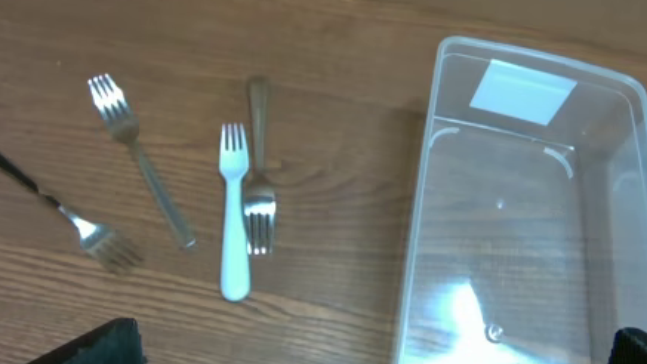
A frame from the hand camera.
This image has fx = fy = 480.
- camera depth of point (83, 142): 45 cm
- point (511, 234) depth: 42 cm
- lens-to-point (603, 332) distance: 38 cm
